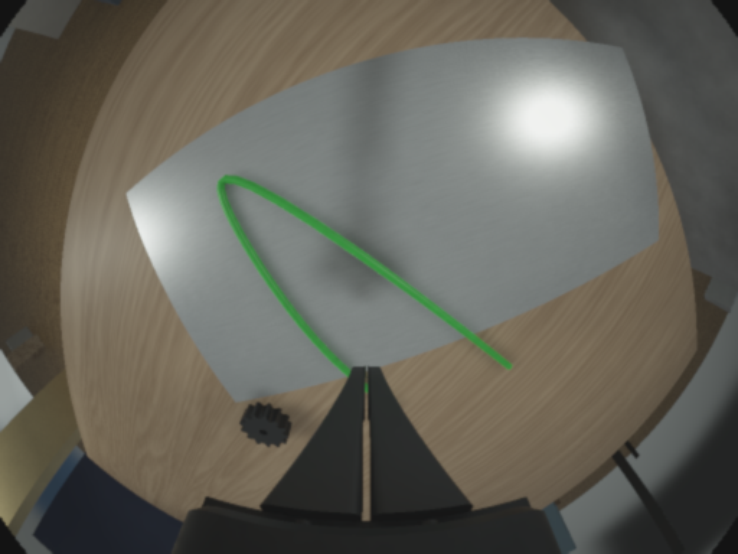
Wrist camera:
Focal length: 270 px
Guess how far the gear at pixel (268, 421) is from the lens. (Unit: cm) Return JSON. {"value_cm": 20.8}
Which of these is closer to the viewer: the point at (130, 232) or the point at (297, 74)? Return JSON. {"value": "point at (297, 74)"}
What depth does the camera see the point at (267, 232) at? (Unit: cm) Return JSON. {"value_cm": 17.4}
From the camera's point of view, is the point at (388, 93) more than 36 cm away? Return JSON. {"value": false}
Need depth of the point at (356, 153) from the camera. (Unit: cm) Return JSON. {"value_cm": 16.0}
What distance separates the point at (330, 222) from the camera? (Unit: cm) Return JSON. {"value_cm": 17.4}
